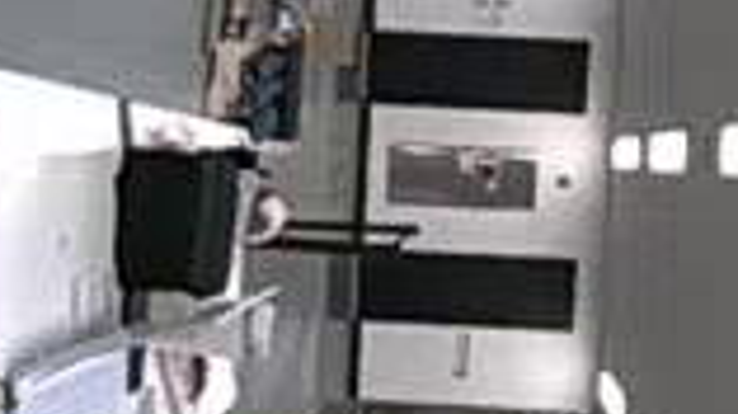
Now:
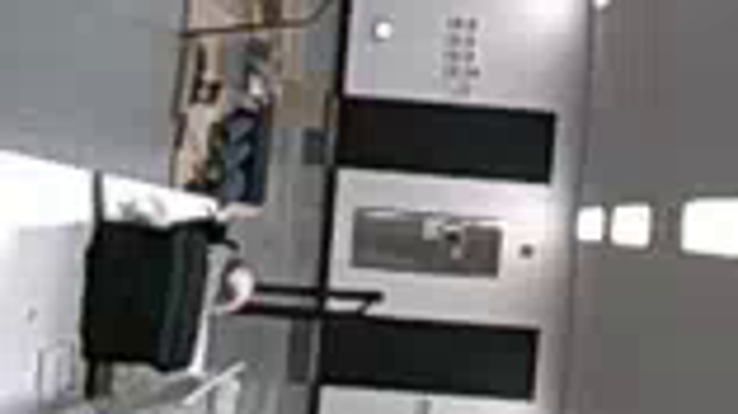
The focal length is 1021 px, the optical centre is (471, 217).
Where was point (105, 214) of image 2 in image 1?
[133, 141]
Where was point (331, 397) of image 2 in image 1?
[371, 332]
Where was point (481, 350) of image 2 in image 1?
[519, 282]
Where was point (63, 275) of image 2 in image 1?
[93, 202]
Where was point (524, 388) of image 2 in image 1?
[563, 318]
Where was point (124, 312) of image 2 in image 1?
[157, 240]
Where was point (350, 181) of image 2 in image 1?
[383, 115]
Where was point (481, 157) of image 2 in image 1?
[515, 89]
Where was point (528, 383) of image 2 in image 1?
[567, 313]
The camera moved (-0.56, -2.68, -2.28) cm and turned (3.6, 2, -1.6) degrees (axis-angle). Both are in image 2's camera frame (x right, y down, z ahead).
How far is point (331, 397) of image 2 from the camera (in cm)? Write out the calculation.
In image 1: (371, 332)
Lens distortion: small
Corrected for the turn = (371, 332) rotated by (-3.6, -2, 1.6) degrees = (330, 395)
Parallax in y = 395 - 397 = -2 px, too small to triangulate
Depth: about 996.8 cm
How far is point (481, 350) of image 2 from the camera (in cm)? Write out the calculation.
In image 1: (519, 282)
Lens distortion: small
Corrected for the turn = (519, 282) rotated by (-3.6, -2, 1.6) degrees = (481, 347)
Parallax in y = 347 - 350 = -3 px, too small to triangulate
Depth: about 1004.4 cm
